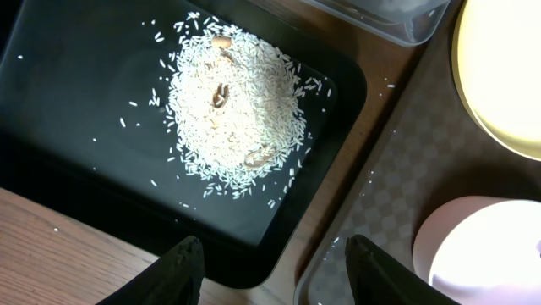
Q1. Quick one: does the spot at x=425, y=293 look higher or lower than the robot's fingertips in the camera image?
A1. In the camera image, the spot at x=425, y=293 appears lower than the robot's fingertips.

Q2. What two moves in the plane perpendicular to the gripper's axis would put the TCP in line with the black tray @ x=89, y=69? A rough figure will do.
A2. The sideways and vertical offset from the gripper's axis to the black tray @ x=89, y=69 is 14 cm to the left and 4 cm up.

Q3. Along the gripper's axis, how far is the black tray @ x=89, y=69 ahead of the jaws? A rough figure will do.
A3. 15 cm along the approach axis.

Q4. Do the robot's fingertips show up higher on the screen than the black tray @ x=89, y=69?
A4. No.

